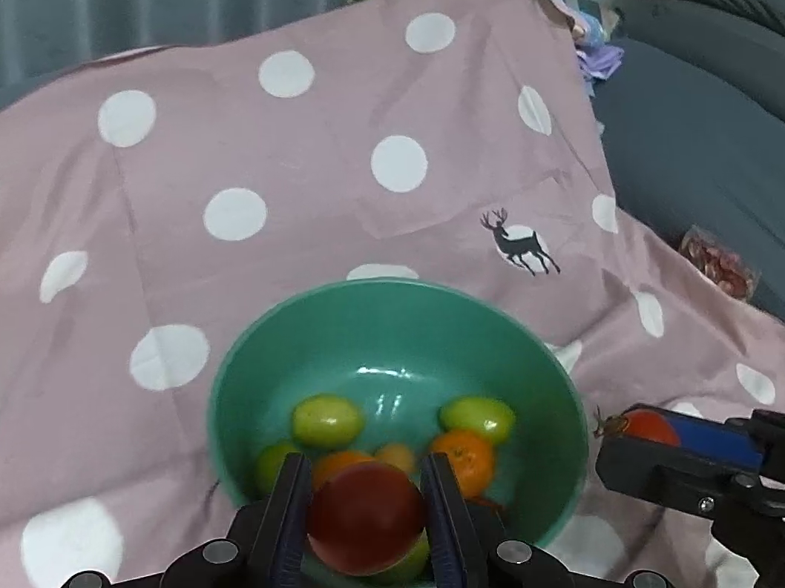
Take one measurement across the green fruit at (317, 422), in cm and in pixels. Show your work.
True size ≈ 4.6 cm
Endpoints: (291, 422), (363, 422)
Size in pixels = 363 - 291 = 72 px
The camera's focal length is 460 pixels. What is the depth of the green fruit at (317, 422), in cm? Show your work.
Depth = focal length × true size / size in pixels = 460 × 4.6 / 72 = 29.4 cm
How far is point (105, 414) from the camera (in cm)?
29.7
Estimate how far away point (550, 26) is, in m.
0.47
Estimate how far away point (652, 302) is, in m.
0.47
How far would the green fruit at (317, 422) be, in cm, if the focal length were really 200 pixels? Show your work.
Depth = focal length × true size / size in pixels = 200 × 4.6 / 72 = 12.8 cm
